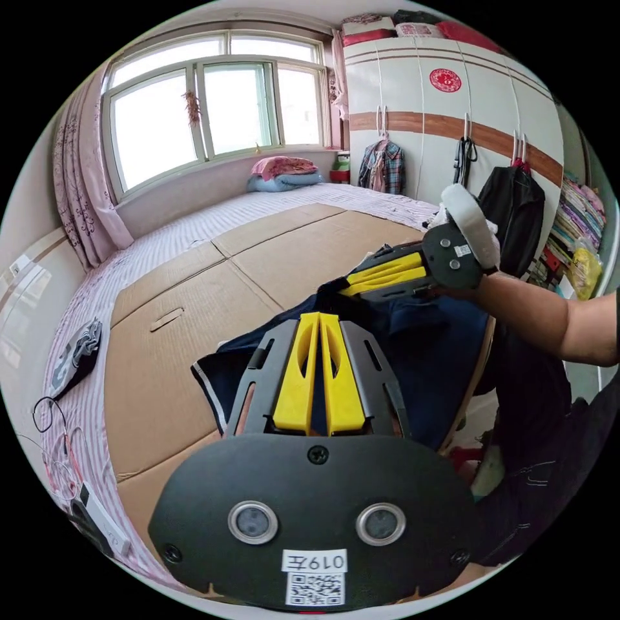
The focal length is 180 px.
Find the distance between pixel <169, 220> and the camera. 221.1 cm
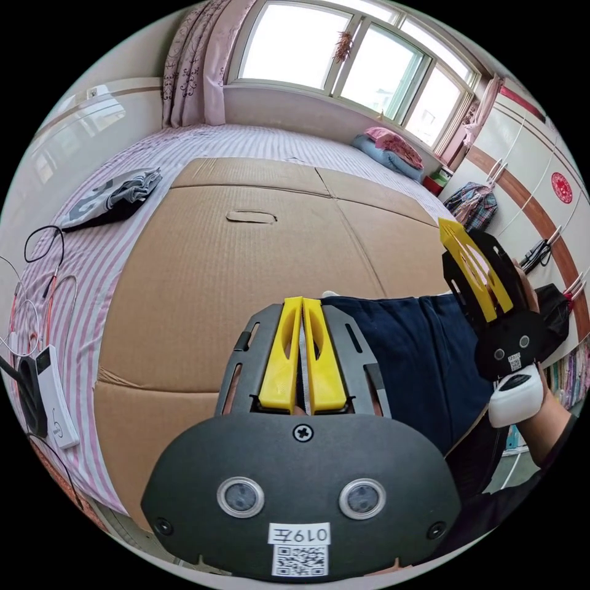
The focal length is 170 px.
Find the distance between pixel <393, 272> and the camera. 62.8 cm
